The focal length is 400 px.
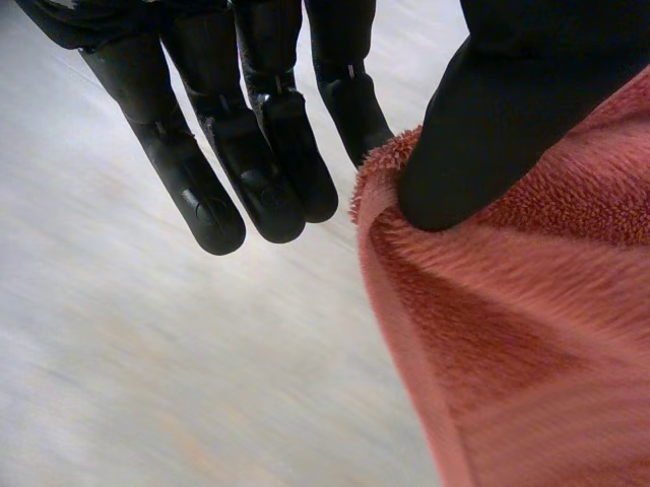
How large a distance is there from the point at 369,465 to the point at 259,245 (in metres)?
0.329

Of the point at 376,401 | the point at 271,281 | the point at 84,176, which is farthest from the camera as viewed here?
the point at 84,176

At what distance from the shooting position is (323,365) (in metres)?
0.510

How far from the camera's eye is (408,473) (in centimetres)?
44.3

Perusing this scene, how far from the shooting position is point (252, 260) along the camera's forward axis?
59.2 cm

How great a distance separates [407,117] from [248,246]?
1.096 feet

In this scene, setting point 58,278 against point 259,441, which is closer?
point 259,441

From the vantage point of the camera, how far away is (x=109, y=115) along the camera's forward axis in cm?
77.8

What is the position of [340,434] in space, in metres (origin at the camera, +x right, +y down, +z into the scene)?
(0.018, 0.224, 0.472)

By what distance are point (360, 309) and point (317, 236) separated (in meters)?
0.128

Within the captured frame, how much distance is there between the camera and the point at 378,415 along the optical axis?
0.474 m

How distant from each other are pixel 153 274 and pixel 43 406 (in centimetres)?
23.0

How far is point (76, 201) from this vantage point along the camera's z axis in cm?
69.5

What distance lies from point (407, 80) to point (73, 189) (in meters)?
0.621

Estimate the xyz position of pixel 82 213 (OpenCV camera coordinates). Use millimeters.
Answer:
(-419, -58, 681)

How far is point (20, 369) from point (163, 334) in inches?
8.78

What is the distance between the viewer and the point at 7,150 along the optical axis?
78.0cm

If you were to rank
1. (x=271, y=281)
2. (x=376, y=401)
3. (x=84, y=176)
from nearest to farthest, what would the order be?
(x=376, y=401) → (x=271, y=281) → (x=84, y=176)

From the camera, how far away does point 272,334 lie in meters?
0.539

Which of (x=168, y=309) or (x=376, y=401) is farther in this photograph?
(x=168, y=309)

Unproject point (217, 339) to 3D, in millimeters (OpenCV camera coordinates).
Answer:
(-149, 128, 548)

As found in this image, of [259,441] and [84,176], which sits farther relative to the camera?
[84,176]

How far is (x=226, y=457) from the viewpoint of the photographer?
19.02 inches
